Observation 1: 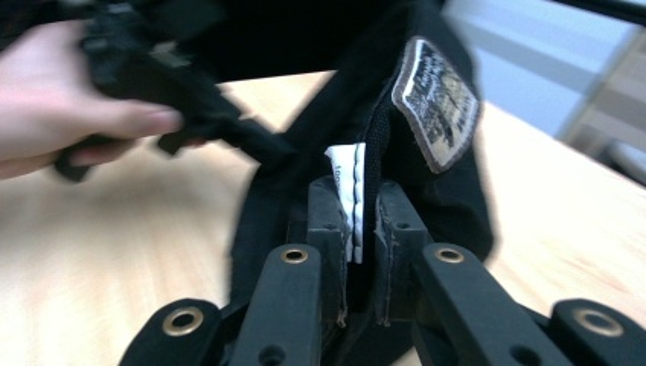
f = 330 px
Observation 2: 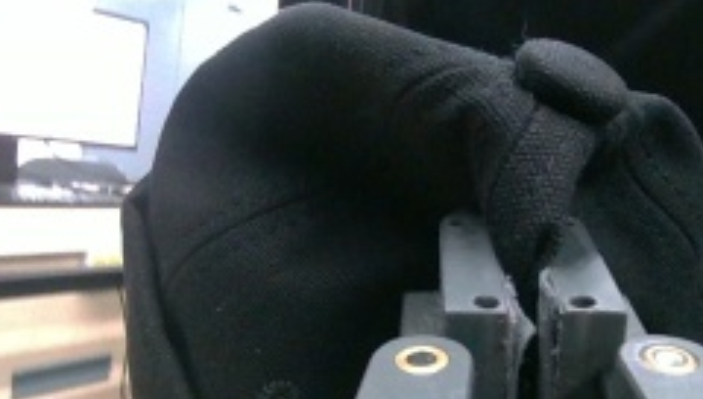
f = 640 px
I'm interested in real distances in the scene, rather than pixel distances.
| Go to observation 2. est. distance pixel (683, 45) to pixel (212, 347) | 50 inches |
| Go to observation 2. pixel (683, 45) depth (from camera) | 46 inches |
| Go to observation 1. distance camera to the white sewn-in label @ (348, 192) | 4 inches |
